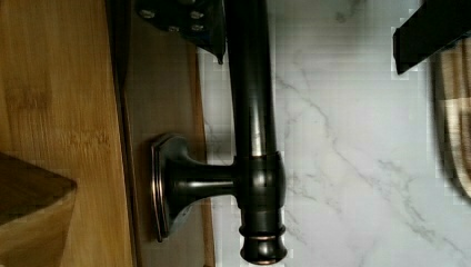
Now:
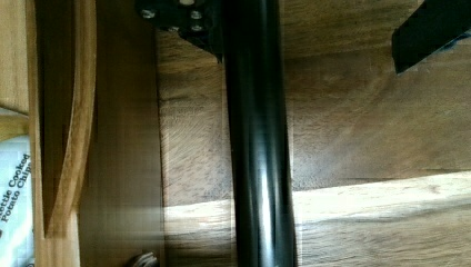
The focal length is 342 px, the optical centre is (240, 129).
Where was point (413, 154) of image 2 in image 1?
out of view
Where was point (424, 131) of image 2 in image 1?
out of view
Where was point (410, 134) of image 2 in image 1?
out of view
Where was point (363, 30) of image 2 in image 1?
out of view
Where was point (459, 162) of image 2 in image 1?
out of view
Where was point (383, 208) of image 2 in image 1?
out of view
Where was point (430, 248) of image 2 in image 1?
out of view
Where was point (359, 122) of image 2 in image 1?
out of view
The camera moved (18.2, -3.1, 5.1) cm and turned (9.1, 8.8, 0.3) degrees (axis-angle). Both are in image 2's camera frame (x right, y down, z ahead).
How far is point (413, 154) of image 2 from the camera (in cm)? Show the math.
Same point in image 1: out of view, so can't triangulate
Depth ≈ 18.6 cm
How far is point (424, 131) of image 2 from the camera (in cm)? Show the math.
Same point in image 1: out of view, so can't triangulate
Depth ≈ 18.6 cm
